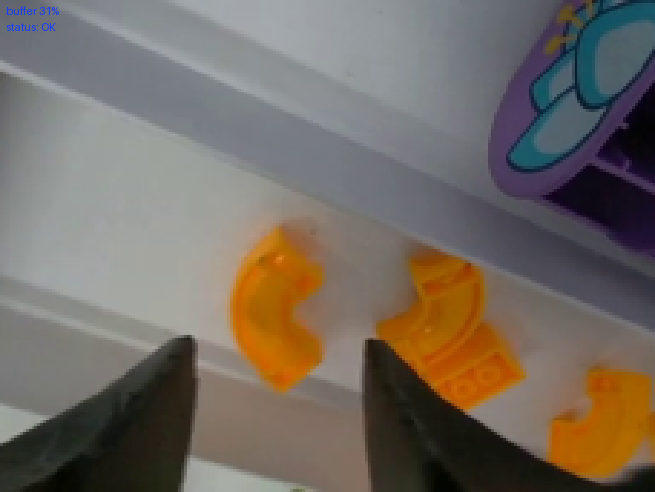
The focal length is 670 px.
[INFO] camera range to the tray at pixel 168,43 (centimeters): 13.7
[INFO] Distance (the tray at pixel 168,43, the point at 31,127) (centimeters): 3.6
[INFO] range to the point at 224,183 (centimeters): 15.6
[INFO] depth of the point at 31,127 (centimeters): 14.4
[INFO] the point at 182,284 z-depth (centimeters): 17.1
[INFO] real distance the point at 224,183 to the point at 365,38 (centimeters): 4.5
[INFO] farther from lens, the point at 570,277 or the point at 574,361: point at 574,361
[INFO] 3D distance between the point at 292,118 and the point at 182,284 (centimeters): 5.3
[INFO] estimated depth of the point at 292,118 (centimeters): 14.7
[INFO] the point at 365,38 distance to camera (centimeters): 14.0
